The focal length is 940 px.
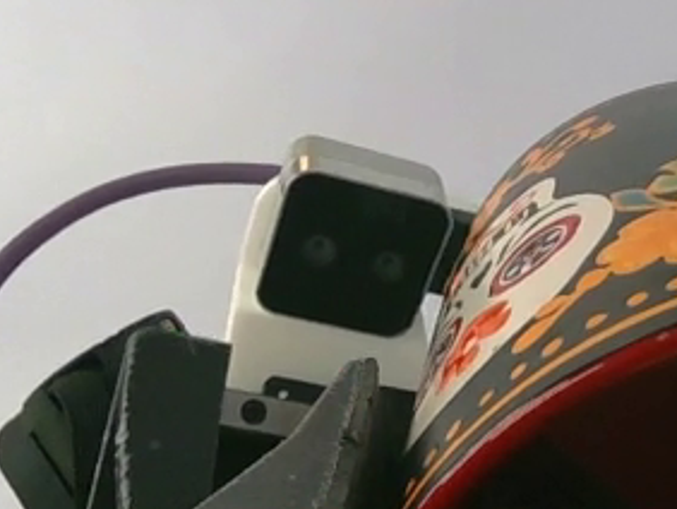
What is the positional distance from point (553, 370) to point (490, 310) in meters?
0.026

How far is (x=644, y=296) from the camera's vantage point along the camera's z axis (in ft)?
0.270

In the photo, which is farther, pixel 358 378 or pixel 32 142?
pixel 32 142

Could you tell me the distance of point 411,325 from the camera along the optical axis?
0.239 meters

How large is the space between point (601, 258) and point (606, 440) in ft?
0.235

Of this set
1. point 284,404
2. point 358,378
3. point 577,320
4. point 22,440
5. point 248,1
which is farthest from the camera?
point 248,1

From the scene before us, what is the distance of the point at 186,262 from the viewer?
62.9 cm

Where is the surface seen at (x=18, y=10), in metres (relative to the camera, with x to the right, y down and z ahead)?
(-0.216, -0.164, 0.651)

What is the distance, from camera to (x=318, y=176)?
22.2cm

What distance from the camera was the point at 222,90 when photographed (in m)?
0.628

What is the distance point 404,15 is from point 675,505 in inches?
19.30

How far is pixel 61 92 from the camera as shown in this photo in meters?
0.647

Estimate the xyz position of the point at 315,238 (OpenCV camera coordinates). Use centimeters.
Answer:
(-0.6, -0.4, 22.7)

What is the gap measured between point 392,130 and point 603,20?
0.152m

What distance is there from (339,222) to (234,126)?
41.5 cm

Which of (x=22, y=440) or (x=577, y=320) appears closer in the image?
(x=577, y=320)

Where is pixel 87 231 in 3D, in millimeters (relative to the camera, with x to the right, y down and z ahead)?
(-168, -15, 640)

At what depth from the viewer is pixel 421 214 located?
226 millimetres

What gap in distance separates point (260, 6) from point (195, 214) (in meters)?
0.144

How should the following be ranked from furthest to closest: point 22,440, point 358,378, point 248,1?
point 248,1 > point 22,440 > point 358,378

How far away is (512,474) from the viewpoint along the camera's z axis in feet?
0.314

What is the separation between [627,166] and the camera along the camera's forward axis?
0.119 m
